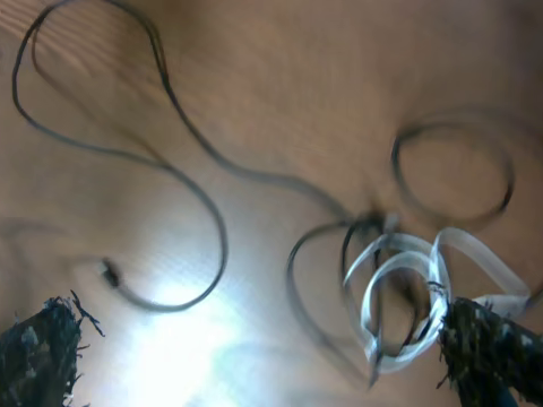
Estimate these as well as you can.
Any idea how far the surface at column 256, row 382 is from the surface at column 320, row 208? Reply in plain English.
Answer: Roughly 20.5 centimetres in a straight line.
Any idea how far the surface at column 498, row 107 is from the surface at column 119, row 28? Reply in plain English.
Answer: Roughly 42.6 centimetres in a straight line.
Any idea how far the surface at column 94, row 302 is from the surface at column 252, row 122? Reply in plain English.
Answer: Roughly 27.9 centimetres in a straight line.
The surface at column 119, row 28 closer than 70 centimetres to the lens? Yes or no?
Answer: Yes
